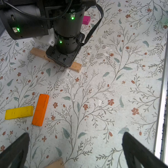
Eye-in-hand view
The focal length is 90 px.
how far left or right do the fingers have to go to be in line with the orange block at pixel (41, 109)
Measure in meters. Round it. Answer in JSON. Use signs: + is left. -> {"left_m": 0.10}
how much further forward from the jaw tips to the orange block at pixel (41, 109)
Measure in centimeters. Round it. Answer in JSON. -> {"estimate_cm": 16}
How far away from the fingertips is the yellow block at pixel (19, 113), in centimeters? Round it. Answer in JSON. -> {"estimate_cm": 27}
